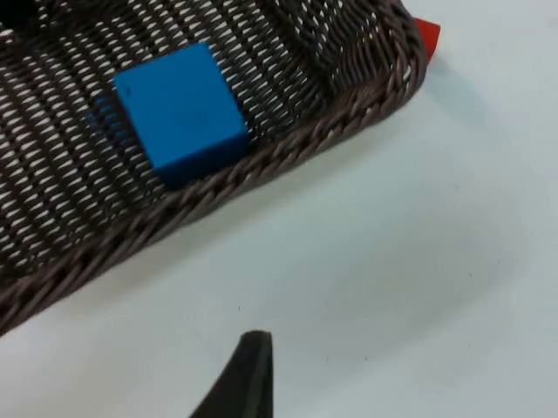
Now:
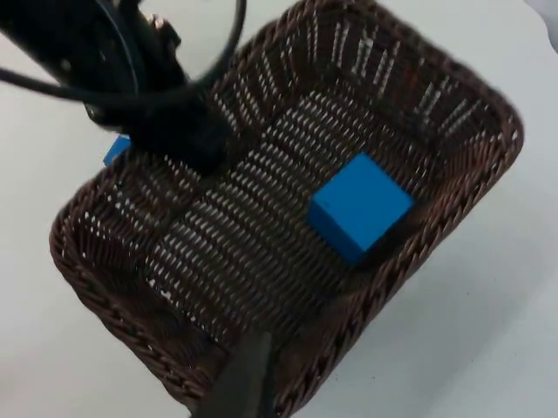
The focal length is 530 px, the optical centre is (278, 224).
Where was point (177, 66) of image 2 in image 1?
moved
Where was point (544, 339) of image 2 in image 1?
[544, 322]
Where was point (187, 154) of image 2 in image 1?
moved
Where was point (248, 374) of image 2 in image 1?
on the gripper
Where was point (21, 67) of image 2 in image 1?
out of view
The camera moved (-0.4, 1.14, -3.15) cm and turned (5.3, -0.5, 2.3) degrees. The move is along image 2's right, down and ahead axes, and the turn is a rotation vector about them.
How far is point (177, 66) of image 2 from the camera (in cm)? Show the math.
Match in image 1: it moved, so can't triangulate
Depth by eye ≈ 31.2 cm
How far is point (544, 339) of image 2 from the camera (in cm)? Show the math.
Match in image 1: (544, 322)
Lens distortion: small
Corrected for the turn = (544, 322) rotated by (-5.3, 0.5, -2.3) degrees = (560, 363)
Disparity in y = 363 − 339 = 24 px
Pixels from centre = 363 − 224 = 139 px
Depth = (focal length × move down − pixels from centre × move ahead) / disparity = (530 × 1.14 − 139 × (-3.15)) / 24 = (604.2 − (-437.85)) / 24 = 1042.05 / 24 = 43.4 cm
